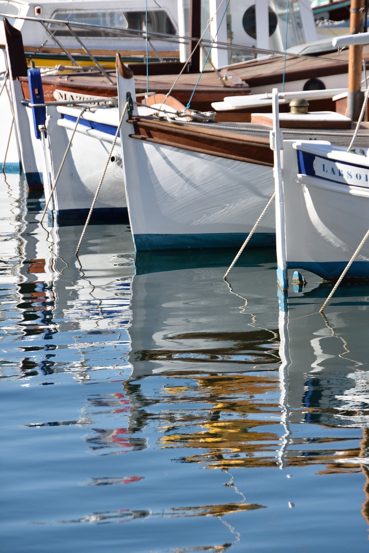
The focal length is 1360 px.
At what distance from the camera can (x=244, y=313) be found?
36.7ft

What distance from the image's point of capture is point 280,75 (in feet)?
66.5

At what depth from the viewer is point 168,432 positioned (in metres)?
6.83

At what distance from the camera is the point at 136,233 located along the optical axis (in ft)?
49.3

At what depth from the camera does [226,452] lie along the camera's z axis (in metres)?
6.38

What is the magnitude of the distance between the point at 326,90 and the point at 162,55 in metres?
16.8

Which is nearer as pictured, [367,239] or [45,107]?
[367,239]

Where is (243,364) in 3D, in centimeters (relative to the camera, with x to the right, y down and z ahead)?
(38, 57, 882)

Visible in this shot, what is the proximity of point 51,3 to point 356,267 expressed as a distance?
875 inches

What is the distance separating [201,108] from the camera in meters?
19.7

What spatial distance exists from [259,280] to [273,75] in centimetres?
773

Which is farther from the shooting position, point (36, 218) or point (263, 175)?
point (36, 218)

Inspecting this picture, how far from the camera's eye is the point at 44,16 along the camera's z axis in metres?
33.2

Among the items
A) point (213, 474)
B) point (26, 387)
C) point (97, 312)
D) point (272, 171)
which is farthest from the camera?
point (272, 171)

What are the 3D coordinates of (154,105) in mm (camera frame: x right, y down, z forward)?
(-353, -2028, 16109)

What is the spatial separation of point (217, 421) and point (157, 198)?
7711 millimetres

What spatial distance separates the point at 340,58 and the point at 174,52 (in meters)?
14.7

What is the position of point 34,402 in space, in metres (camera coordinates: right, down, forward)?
(-0.86, 0.72, 7.77)

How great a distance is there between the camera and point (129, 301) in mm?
12141

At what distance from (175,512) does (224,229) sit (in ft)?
31.0

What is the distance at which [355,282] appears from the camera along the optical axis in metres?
12.7

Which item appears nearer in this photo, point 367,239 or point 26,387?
point 26,387

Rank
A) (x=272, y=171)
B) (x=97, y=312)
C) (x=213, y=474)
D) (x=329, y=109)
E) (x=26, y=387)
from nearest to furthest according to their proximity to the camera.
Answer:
1. (x=213, y=474)
2. (x=26, y=387)
3. (x=97, y=312)
4. (x=272, y=171)
5. (x=329, y=109)
